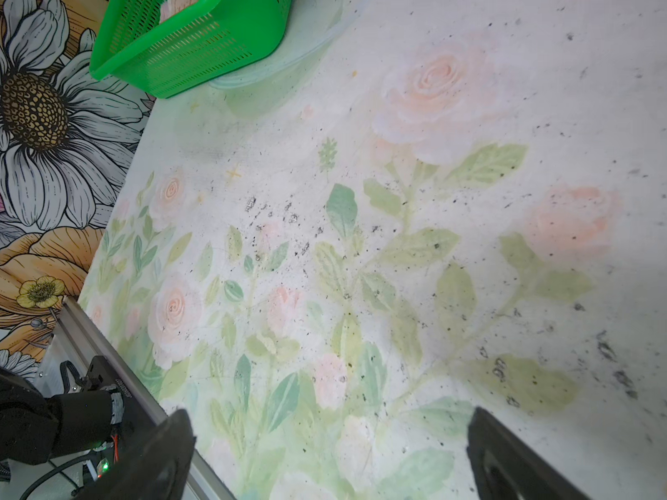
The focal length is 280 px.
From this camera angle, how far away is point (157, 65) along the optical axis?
0.41 metres

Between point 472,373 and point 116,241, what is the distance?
56.0cm

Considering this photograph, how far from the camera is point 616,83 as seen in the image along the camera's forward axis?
0.18 meters

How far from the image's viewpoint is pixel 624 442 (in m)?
0.14

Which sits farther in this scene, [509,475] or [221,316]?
[221,316]

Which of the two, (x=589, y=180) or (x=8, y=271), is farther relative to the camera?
(x=8, y=271)

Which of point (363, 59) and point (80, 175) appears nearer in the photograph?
point (363, 59)

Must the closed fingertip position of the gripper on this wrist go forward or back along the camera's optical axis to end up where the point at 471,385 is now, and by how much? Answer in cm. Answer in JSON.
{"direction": "forward", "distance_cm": 8.2}

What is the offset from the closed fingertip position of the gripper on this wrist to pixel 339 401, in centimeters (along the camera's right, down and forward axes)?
(0.7, 5.5, 12.1)

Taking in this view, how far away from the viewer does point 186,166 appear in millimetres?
420

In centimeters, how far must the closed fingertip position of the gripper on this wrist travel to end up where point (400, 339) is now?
12.2

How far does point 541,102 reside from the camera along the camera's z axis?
0.650 feet

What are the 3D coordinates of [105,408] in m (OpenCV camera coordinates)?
(-0.275, 0.179, 0.323)

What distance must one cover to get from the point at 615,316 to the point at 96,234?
0.74 m

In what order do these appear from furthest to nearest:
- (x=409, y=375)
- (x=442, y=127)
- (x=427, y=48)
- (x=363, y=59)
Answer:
(x=363, y=59) → (x=427, y=48) → (x=442, y=127) → (x=409, y=375)

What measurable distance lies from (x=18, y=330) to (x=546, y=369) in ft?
2.54

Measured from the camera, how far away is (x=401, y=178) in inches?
9.28

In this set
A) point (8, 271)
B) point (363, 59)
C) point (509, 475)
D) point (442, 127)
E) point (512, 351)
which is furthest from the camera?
point (8, 271)

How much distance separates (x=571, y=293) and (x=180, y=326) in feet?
1.22

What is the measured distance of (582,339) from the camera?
0.506 ft

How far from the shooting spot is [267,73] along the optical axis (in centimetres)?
37.2

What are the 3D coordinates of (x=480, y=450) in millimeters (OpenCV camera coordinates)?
(44, 56, 81)

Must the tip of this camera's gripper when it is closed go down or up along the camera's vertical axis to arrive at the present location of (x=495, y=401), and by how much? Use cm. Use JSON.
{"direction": "down", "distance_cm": 3.1}

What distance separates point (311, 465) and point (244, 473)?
0.07m

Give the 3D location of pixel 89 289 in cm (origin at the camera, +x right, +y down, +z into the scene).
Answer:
(-43.5, 6.7, 48.8)

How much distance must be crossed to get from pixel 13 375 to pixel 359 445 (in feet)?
1.05

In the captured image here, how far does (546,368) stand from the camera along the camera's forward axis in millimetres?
158
